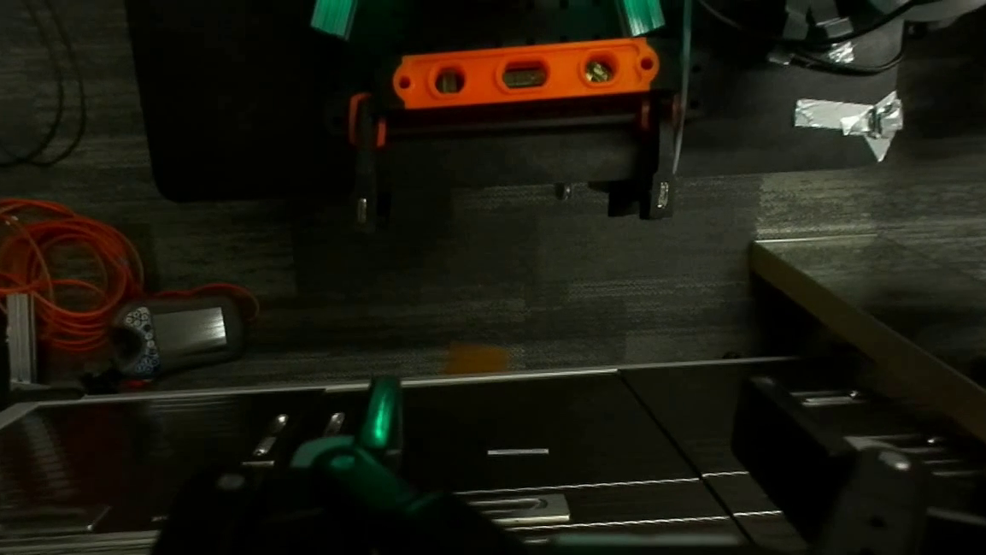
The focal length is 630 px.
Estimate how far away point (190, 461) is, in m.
0.959
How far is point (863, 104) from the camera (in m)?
0.510
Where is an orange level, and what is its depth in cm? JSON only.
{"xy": [596, 67], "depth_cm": 46.2}
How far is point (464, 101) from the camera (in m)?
0.458
